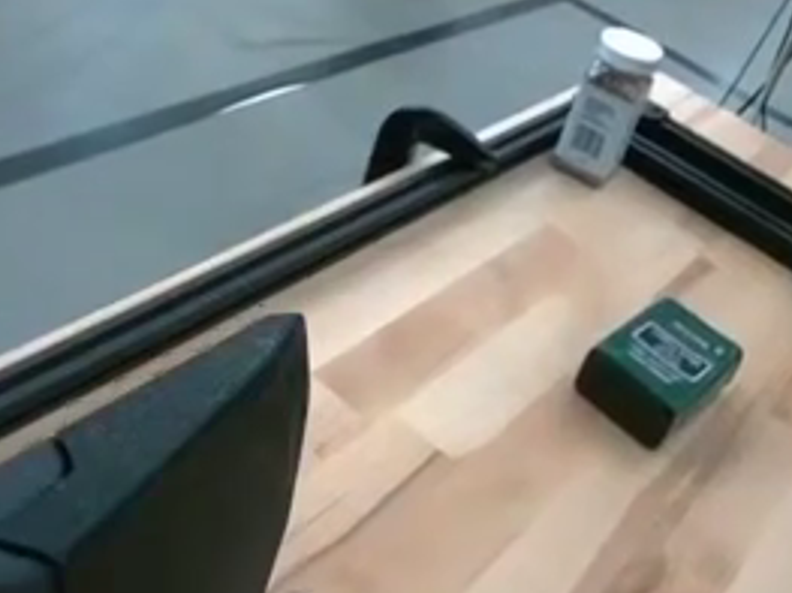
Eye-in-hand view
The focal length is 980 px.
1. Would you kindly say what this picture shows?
It shows a close view of a wooden tabletop bordered by black rails, with a green box and a white-capped bottle on it and part of a black gripper in the corner.
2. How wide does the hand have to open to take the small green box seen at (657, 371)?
Just about 6.2 cm.
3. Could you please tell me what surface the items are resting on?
They are resting on a light wooden tabletop with a pattern of joined planks.
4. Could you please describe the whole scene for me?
A small dark green box and a clear bottle with a white cap and a white label sit on a light wooden tabletop edged with black rails. Part of a black gripper shows at the lower left, and a curved black piece sits over the rail along the far edge. Beyond the table is a grey floor with a dark stripe, and some dark cables are visible at the upper right.
